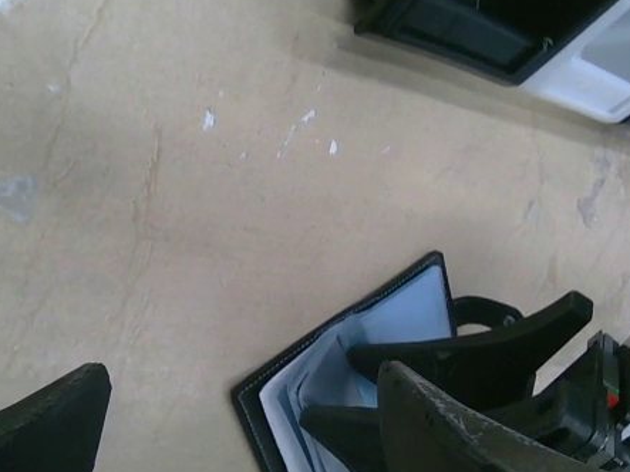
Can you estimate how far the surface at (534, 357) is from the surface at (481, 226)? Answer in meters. 0.125 meters
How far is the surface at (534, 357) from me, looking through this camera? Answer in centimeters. 26.4 centimeters
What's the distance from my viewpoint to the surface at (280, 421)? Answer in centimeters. 27.6 centimeters
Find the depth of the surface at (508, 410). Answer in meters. 0.212 meters
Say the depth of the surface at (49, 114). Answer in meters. 0.197 meters
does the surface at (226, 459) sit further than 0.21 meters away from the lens yes
